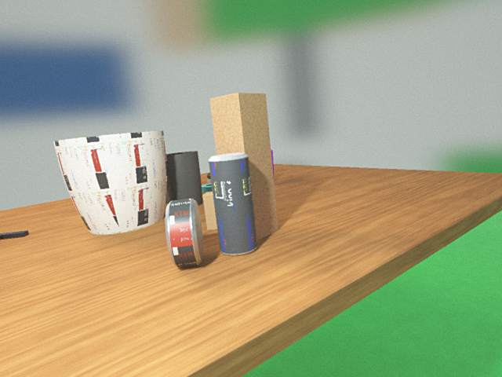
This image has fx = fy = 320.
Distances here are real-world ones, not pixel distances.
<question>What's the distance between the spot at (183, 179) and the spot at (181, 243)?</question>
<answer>36.7 centimeters</answer>
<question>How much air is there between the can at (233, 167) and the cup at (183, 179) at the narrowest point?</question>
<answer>28.7 centimeters</answer>
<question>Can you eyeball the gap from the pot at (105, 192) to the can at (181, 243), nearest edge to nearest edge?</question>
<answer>17.2 centimeters</answer>
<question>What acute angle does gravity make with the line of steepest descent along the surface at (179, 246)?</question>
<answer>4 deg</answer>
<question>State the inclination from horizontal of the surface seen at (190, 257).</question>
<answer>61 deg</answer>
